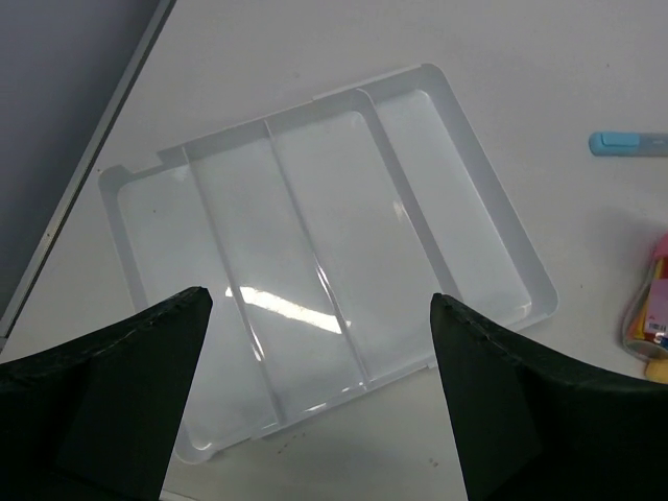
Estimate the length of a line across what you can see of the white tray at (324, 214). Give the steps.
Physical span ≈ 27.1 cm
Edge pixels: (261, 119), (372, 388)
Span in pixels = √((372 − 261)² + (388 − 119)²) = 291 px
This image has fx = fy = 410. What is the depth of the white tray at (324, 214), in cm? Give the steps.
Distance from the camera = focal length × physical span / span in pixels = 410 × 27.1 / 291 = 38.2 cm
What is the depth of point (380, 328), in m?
0.38
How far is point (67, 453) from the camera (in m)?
0.07
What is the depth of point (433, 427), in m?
0.36
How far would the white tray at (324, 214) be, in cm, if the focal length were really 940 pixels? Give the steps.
Distance from the camera = focal length × physical span / span in pixels = 940 × 27.1 / 291 = 87.5 cm
